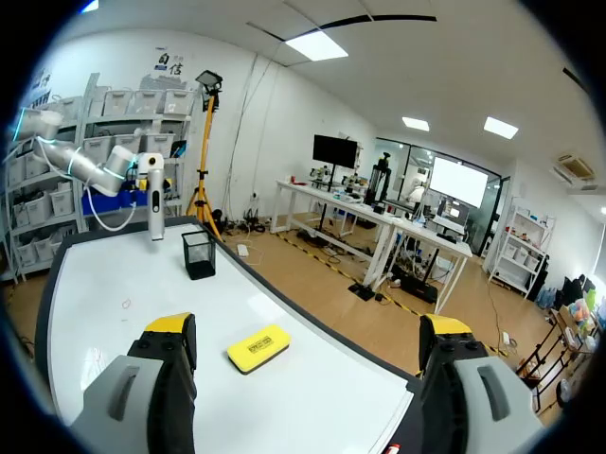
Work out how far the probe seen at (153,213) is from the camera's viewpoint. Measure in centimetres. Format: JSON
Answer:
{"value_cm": 40}
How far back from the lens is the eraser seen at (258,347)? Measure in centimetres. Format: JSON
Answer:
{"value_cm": 27}
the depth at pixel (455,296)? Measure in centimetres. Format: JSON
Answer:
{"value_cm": 195}
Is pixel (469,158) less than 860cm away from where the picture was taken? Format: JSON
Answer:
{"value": true}
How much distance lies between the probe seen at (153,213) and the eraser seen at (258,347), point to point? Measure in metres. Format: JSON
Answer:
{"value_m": 0.41}
